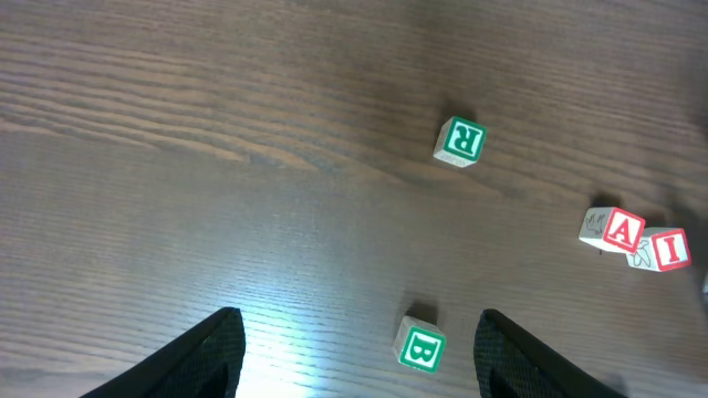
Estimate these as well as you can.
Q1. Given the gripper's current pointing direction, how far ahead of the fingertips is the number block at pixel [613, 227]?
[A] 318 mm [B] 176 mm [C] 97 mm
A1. B

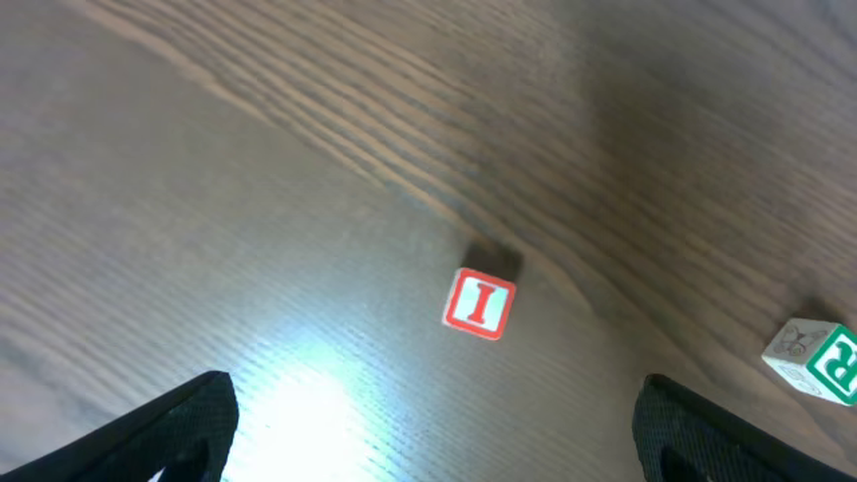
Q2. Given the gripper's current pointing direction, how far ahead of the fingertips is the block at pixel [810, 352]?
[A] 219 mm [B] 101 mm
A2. B

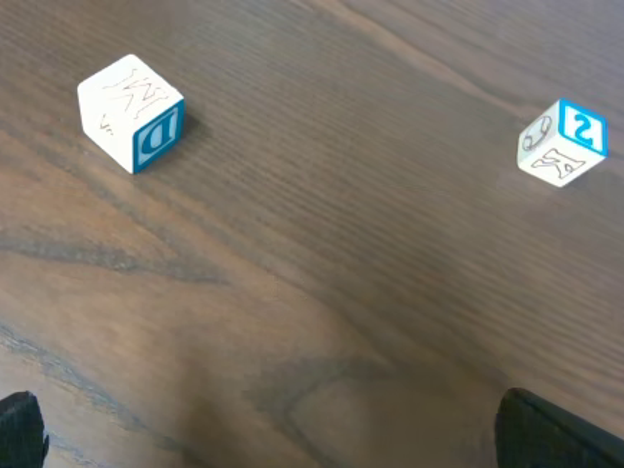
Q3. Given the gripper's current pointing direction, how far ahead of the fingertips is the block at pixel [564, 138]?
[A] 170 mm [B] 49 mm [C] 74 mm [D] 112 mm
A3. A

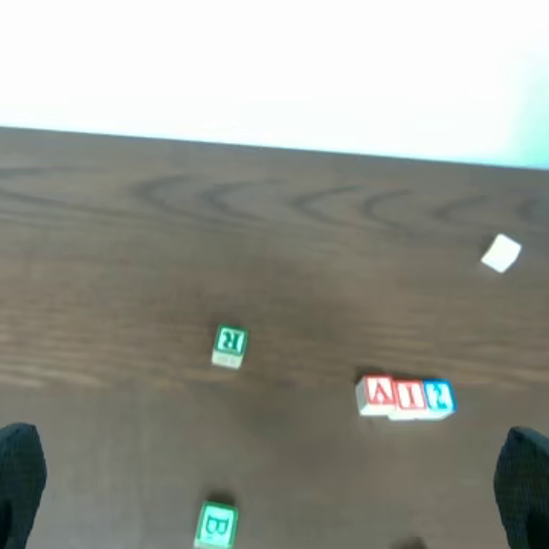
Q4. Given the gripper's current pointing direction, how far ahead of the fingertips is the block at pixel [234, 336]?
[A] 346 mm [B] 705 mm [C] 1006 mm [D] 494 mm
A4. A

